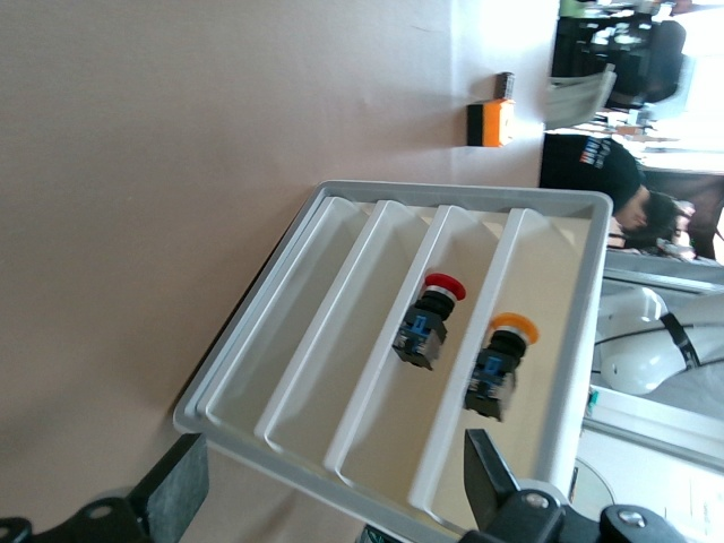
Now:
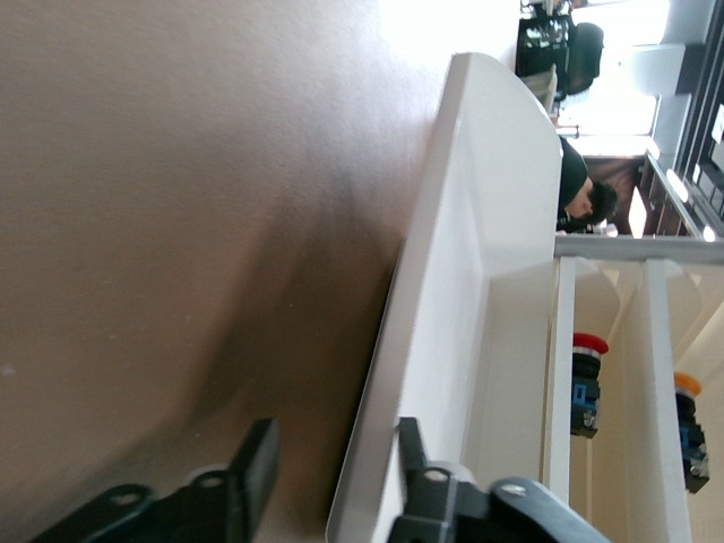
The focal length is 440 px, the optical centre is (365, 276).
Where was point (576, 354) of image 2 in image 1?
[431, 291]
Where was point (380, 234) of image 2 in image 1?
[274, 174]
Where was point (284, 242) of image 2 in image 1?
[120, 145]
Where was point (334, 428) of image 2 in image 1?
[198, 326]
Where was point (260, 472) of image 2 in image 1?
on the gripper
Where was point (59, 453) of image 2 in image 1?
out of view
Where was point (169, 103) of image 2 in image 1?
out of view
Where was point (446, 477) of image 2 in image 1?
on the gripper
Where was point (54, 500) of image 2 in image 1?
out of view
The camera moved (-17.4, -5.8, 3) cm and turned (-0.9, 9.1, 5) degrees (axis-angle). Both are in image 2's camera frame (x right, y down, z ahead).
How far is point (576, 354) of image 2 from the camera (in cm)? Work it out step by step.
Same point in image 1: (431, 291)
Lens distortion: small
Without the rotation = (431, 291) rotated by (0.9, -9.1, -5) degrees = (361, 281)
Disparity in x = 361 − 576 = -215 px
Pixels from centre = 361 − 365 = -4 px
Depth = (focal length × move right − pixels from centre × move ahead) / disparity = (440 × (-17.4) − (-4) × 3) / (-215) = (-7656 − (-12)) / (-215) = -7644 / (-215) = 35.6 cm
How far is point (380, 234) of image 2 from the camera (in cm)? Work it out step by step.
Same point in image 1: (274, 174)
Lens distortion: small
Without the rotation = (274, 174) rotated by (0.9, -9.1, -5) degrees = (188, 173)
Disparity in x = 188 − 380 = -192 px
Pixels from centre = 188 − 365 = -177 px
Depth = (focal length × move right − pixels from centre × move ahead) / disparity = (440 × (-17.4) − (-177) × 3) / (-192) = (-7656 − (-531)) / (-192) = -7125 / (-192) = 37.1 cm
